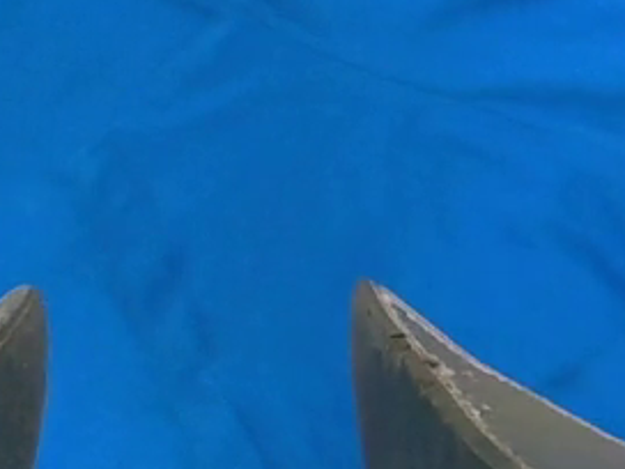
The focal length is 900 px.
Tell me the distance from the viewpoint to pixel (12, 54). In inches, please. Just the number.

14.9

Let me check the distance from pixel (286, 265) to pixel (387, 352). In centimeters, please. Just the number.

22.1

